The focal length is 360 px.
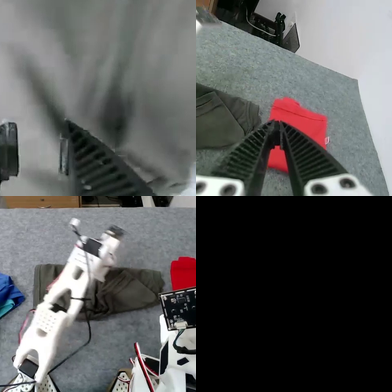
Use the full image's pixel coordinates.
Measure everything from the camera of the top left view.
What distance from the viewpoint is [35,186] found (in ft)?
0.669

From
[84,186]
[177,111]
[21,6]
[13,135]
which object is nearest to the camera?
[84,186]

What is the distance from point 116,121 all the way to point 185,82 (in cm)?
4.0

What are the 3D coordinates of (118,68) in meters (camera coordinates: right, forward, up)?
(0.010, 0.188, 0.015)

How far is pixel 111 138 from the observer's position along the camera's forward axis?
0.201 meters

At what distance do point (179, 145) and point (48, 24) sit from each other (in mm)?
97

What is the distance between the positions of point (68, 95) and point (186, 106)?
6.3 cm

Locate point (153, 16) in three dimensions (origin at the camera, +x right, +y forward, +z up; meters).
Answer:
(0.027, 0.182, 0.040)

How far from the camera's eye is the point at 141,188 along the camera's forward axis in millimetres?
99

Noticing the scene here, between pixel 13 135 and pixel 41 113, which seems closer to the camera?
pixel 13 135

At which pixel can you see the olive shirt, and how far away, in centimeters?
(24, 32), 17.4 centimeters

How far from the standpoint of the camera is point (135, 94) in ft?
0.637

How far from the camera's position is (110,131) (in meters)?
0.199

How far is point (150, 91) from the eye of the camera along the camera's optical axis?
0.195 m

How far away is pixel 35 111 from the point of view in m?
0.187

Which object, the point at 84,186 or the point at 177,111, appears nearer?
the point at 84,186

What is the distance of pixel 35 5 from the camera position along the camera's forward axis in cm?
17.1

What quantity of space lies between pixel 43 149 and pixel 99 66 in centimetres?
5.5
